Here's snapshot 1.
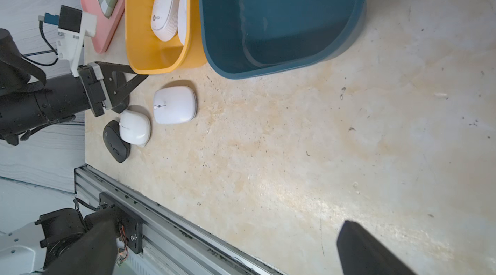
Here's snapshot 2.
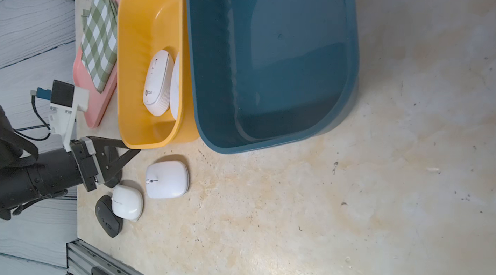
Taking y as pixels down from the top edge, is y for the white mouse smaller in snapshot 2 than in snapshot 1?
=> No.
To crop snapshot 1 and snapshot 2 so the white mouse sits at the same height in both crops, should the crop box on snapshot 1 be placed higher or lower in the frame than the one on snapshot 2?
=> Higher.
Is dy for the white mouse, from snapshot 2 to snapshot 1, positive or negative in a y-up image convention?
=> Positive.
